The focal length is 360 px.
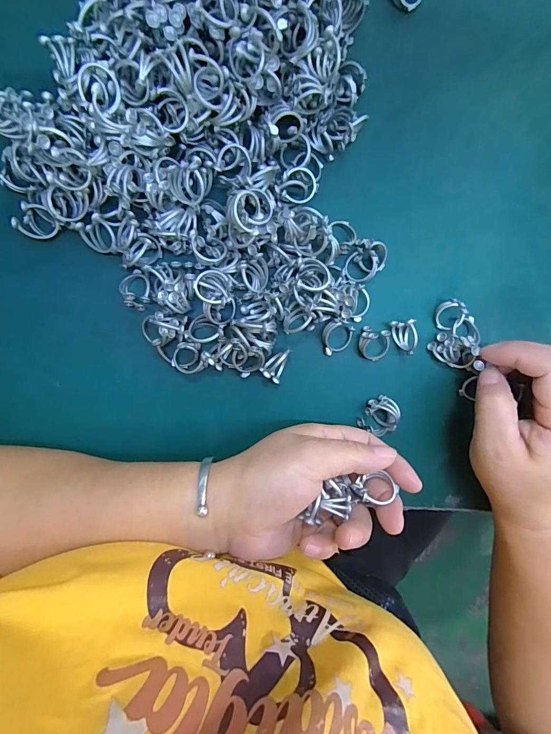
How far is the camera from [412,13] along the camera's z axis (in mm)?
240

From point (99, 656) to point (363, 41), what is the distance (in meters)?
0.363

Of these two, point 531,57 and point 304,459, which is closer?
point 304,459

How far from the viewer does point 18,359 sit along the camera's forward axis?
0.769 feet

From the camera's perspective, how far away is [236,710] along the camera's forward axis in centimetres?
13.9

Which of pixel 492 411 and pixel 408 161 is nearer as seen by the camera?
pixel 492 411

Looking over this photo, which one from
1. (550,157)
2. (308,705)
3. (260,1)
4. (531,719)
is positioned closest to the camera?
(308,705)

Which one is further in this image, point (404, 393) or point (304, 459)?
point (404, 393)

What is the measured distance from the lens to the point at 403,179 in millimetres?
250

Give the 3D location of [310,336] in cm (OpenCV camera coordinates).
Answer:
(2.5, -2.2, 25.1)

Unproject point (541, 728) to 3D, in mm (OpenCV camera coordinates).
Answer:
(168, 229, 226)

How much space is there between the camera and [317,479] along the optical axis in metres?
0.192

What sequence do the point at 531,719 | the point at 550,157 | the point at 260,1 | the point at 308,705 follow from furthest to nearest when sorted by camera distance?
the point at 550,157 > the point at 531,719 > the point at 260,1 > the point at 308,705

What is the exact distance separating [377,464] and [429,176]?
0.203 metres

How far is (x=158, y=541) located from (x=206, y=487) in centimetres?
3.7

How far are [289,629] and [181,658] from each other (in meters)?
0.058

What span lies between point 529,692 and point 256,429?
247 mm

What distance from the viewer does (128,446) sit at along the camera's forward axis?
249 millimetres

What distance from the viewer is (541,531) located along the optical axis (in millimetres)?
222

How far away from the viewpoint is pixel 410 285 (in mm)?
257

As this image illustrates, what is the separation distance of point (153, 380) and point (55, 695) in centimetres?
16.1

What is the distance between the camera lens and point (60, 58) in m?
0.184

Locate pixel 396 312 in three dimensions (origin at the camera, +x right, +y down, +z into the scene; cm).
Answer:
(8.7, -3.9, 25.7)
